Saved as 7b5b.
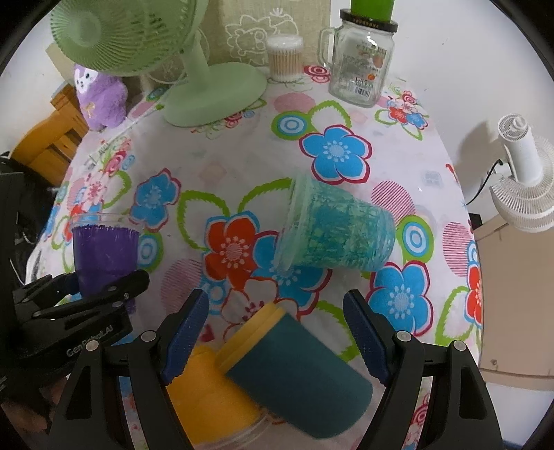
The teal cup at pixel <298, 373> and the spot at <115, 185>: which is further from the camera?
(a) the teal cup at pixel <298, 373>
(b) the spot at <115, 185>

(b) the spot at <115, 185>

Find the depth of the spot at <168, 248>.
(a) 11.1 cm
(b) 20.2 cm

(b) 20.2 cm

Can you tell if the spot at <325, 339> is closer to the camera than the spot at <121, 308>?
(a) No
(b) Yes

(a) No

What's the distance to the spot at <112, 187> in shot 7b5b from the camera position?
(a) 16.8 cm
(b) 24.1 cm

(b) 24.1 cm

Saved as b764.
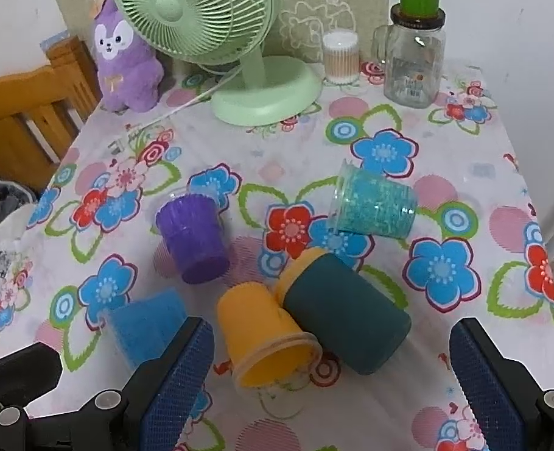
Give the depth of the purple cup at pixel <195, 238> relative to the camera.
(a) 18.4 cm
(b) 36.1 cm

(b) 36.1 cm

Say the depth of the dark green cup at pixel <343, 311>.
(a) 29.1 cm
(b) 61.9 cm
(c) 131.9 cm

(a) 29.1 cm

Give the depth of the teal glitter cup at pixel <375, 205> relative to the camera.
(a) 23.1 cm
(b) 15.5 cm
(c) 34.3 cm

(c) 34.3 cm

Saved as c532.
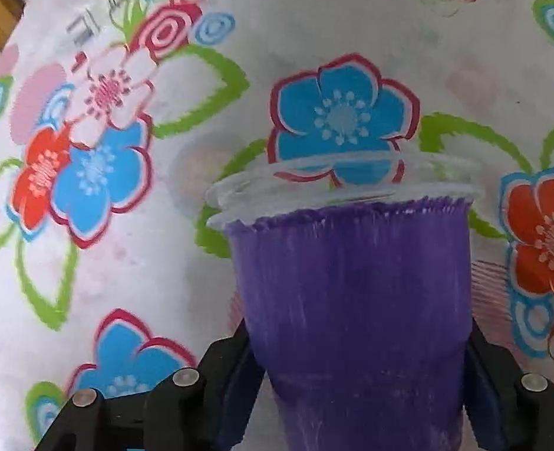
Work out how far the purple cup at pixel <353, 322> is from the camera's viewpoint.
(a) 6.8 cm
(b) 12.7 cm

(a) 6.8 cm

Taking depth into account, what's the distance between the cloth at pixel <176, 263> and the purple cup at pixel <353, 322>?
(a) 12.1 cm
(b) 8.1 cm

(a) 12.1 cm

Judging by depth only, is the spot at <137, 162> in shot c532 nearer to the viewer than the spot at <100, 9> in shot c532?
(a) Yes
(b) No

(a) Yes

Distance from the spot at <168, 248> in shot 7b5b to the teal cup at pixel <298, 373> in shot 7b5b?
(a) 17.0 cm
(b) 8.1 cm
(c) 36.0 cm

(a) 17.0 cm

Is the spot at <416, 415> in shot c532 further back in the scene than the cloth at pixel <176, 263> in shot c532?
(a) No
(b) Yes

(a) No

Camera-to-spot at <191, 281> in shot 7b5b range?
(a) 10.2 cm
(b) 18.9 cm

(b) 18.9 cm

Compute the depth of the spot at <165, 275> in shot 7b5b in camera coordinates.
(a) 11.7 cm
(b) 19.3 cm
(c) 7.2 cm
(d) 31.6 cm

(b) 19.3 cm

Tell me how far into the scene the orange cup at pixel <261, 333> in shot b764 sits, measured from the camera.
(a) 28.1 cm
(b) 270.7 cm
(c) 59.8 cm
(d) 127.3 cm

(a) 28.1 cm

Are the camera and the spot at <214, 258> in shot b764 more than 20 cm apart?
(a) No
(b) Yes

(b) Yes

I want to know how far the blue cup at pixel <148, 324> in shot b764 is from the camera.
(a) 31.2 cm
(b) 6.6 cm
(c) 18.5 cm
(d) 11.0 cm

(a) 31.2 cm

